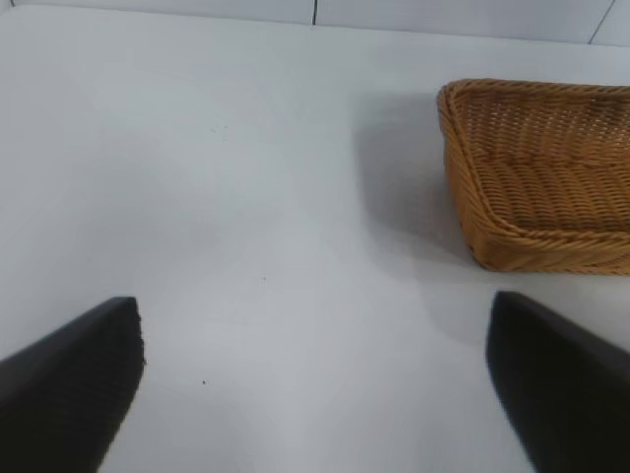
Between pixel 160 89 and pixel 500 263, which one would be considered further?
pixel 160 89

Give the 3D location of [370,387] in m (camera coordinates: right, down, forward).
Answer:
(0.037, 0.122, 0.380)

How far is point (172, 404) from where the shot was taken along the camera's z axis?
35.9 cm

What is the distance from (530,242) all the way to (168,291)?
0.920 ft

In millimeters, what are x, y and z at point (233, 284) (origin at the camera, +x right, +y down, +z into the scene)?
(-73, 51, 424)

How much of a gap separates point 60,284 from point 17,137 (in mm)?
185

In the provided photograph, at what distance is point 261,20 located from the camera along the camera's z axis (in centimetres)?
67.4

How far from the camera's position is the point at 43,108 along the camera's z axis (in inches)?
20.87

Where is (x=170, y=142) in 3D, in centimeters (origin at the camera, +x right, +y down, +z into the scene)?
(-15.3, -8.2, 51.9)

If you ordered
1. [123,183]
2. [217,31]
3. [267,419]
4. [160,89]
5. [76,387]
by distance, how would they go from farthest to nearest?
[217,31], [160,89], [123,183], [267,419], [76,387]

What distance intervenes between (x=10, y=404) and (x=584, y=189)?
1.754 feet

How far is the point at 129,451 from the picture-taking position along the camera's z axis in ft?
1.107

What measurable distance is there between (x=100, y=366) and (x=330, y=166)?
1.410ft

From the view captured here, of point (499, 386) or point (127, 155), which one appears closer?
point (499, 386)

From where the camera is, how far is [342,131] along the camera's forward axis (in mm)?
555

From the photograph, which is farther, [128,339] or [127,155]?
[127,155]

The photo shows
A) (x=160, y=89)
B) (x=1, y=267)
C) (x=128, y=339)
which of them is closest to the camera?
(x=128, y=339)

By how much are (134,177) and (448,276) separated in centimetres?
30.5

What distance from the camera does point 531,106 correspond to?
496 mm

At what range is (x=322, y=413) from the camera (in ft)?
1.197

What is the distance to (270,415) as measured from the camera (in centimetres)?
36.0

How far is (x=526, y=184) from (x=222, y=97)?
1.100 feet

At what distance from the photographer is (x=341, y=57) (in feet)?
2.101
